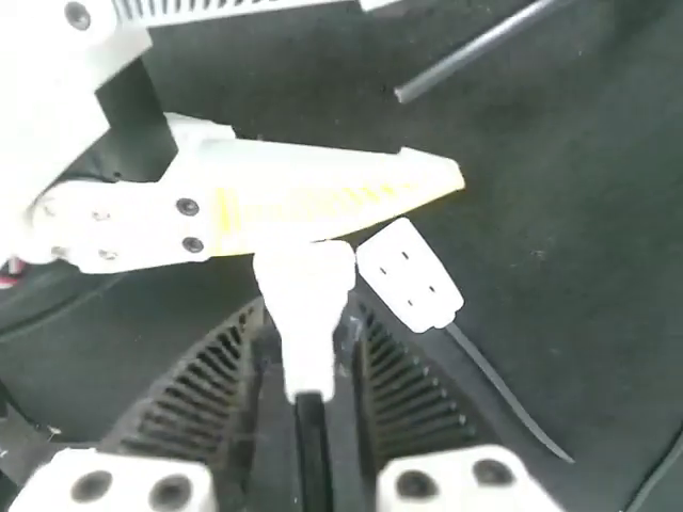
Which is farther out, the white outlet socket located at (411, 275) or the white two-prong plug located at (304, 293)?
white outlet socket
Could you tell me the width of the white outlet socket located at (411, 275)? Use mm. Just the number.
31
Taking depth into account, what's the distance between the white outlet socket located at (411, 275) and the white two-prong plug located at (304, 293)? Use mm. Just the number.
110
